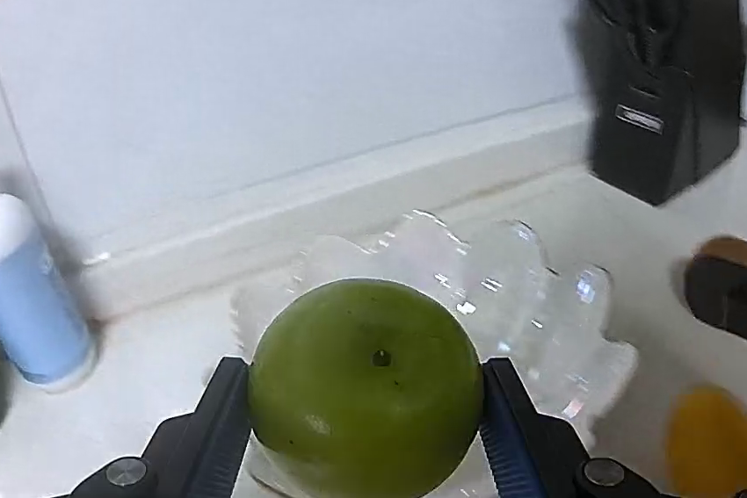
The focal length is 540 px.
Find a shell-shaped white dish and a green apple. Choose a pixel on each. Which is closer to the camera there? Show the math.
Shell-shaped white dish: at (533, 315), depth ≈ 28.4 cm
Green apple: at (362, 378), depth ≈ 9.8 cm
Depths: 9.8 < 28.4
Answer: green apple
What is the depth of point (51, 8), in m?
0.27
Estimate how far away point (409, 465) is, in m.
0.10
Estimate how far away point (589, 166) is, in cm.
48.0
